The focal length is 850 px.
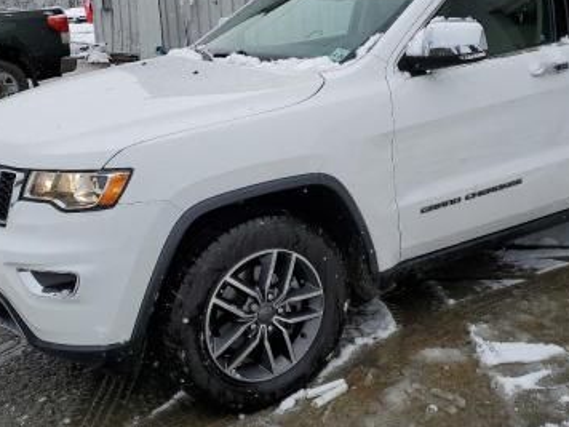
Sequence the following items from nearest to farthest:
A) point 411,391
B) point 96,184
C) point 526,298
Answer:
point 96,184, point 411,391, point 526,298

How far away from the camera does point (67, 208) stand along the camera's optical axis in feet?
9.43

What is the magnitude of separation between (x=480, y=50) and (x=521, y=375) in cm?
134

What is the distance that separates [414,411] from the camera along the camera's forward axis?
3.21m

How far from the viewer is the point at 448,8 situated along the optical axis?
363 cm

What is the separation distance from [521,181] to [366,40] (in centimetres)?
98

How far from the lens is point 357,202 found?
330 cm

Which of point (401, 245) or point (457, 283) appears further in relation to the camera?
point (457, 283)

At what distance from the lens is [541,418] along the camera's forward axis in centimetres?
309

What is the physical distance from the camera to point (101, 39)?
16.5 meters

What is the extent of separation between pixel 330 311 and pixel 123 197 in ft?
3.22

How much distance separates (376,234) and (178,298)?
2.80 feet

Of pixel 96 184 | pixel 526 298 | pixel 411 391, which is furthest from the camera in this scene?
pixel 526 298

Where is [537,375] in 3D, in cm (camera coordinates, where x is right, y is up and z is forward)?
(103, -66, 340)

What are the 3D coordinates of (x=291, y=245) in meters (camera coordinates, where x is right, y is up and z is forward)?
(0.03, -0.12, 3.19)

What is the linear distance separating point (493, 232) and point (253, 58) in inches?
53.6

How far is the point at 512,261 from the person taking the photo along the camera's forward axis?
15.3 feet

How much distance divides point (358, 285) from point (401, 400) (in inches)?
20.7

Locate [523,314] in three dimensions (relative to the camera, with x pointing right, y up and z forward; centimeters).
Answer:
(114, -48, 398)

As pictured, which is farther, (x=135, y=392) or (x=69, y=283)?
(x=135, y=392)

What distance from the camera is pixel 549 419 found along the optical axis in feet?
10.1

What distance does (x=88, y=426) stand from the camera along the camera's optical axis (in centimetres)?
335
